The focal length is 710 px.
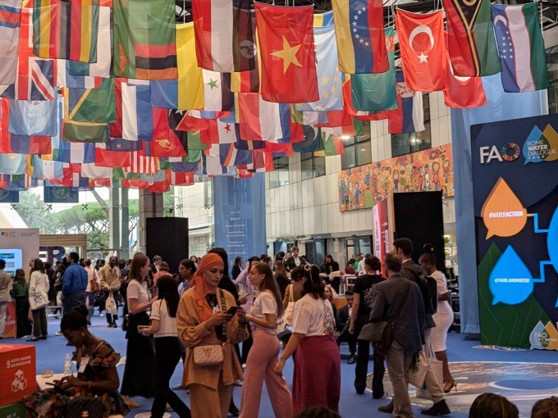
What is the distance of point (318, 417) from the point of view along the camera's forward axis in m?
2.29

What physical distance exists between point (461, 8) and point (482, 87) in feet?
7.41

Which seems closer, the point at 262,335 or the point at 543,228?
the point at 262,335

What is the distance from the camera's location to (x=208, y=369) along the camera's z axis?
200 inches

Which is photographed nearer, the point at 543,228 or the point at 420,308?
the point at 420,308

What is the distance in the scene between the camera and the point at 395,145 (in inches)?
1005

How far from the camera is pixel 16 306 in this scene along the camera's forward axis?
49.2 feet

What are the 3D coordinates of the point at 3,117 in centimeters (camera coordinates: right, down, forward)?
(-555, -184, 1409)

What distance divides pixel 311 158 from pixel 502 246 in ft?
68.0

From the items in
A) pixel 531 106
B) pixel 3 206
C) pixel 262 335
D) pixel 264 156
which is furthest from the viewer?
pixel 3 206

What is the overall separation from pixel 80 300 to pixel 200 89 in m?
4.82

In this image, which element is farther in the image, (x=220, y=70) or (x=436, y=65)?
(x=436, y=65)

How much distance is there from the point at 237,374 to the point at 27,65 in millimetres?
7312

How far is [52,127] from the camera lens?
12678mm

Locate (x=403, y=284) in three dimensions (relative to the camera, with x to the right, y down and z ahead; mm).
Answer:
(1141, 698, 6545)

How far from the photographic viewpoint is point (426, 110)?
23971 mm

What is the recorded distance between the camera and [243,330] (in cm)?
505

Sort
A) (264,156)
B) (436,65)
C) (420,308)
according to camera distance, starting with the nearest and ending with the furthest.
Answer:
(420,308) → (436,65) → (264,156)

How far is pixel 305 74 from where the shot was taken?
33.5ft

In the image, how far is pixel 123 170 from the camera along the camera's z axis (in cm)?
2016

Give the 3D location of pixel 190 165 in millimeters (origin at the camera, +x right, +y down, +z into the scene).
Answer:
(-2503, -1246, 20007)

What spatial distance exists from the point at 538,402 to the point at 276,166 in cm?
3283

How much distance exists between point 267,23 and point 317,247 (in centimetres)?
2208
